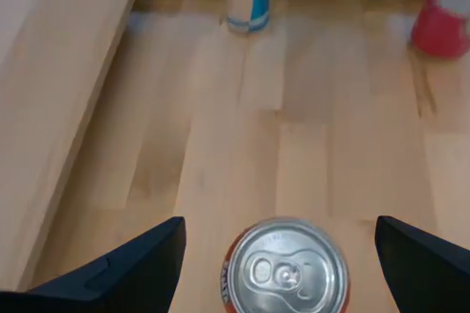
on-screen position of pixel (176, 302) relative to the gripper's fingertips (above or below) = below
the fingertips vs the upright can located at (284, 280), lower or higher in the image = higher
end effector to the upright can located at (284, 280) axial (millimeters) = 18
